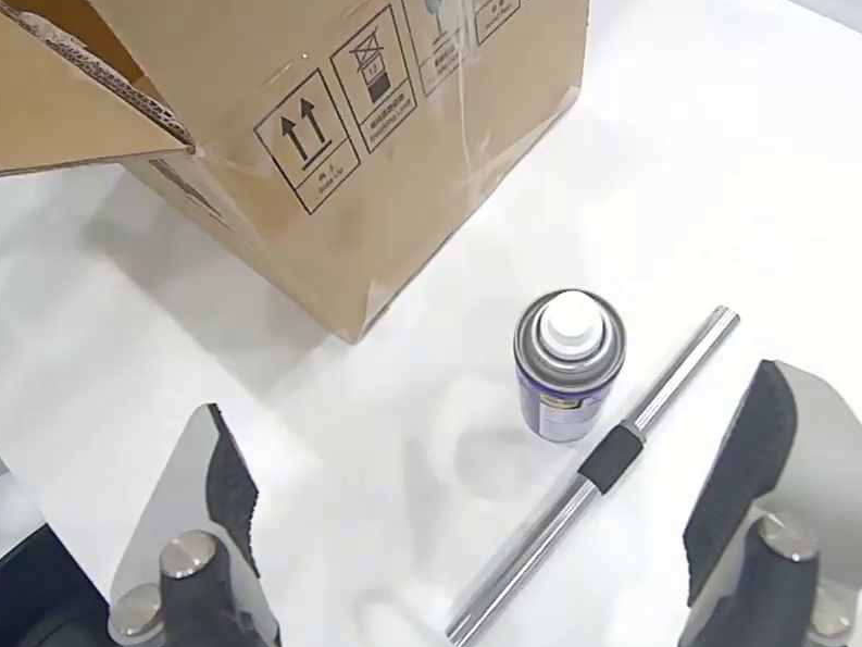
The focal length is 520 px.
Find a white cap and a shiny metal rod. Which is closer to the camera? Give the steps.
White cap: at (570, 323), depth: about 19.0 cm
Shiny metal rod: at (492, 598), depth: about 25.4 cm
Compare the depths: 19.0 < 25.4
Closer: white cap
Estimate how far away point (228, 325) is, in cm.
32.7
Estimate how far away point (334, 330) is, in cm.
29.9
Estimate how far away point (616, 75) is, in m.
0.362
